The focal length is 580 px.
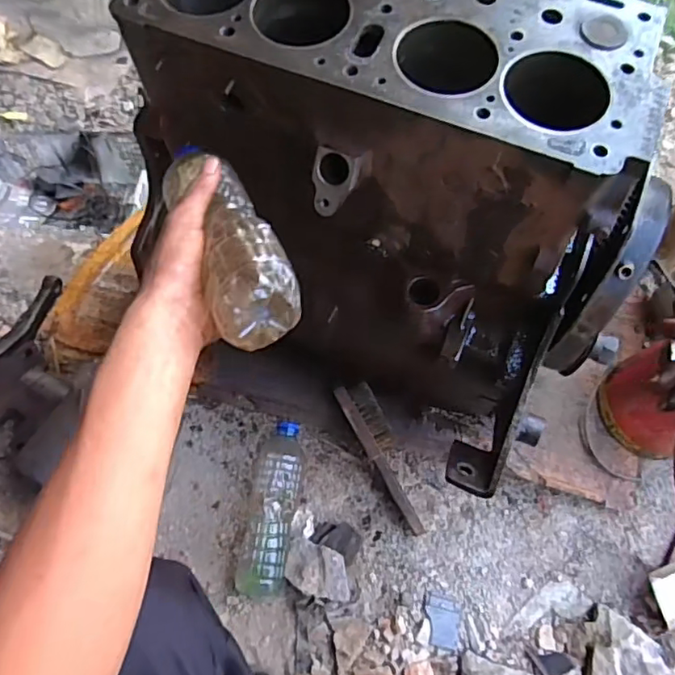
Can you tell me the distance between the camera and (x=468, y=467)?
23.09 inches

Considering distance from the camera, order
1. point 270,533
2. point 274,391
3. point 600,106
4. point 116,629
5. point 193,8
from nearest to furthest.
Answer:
point 116,629, point 600,106, point 193,8, point 270,533, point 274,391

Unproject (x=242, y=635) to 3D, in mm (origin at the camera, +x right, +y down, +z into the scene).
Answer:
(-121, 382, 738)

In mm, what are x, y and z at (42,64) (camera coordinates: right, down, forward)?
(-864, -798, 1690)

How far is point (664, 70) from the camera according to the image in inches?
65.27

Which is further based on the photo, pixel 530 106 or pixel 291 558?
pixel 291 558

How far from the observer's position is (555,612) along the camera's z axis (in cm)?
76.3

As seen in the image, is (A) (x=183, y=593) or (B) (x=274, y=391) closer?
(A) (x=183, y=593)

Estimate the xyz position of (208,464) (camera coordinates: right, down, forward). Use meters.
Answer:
(-0.180, 0.178, 0.808)

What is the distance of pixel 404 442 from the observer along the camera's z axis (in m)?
0.821

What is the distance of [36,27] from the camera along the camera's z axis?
5.654 feet

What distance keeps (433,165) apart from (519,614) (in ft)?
2.004

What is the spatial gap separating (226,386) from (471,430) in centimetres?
35.2

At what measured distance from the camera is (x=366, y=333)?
70.2 cm

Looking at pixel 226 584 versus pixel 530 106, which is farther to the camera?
pixel 226 584

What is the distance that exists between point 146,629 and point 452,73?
0.446 m

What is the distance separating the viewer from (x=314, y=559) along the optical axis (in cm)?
76.1

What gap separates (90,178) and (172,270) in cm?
124.2

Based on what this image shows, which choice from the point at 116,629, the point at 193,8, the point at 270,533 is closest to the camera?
the point at 116,629

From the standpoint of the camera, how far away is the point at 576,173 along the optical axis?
0.411 meters

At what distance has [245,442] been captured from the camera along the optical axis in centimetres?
82.3

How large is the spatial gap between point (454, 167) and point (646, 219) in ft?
0.811

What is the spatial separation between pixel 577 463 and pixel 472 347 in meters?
0.291
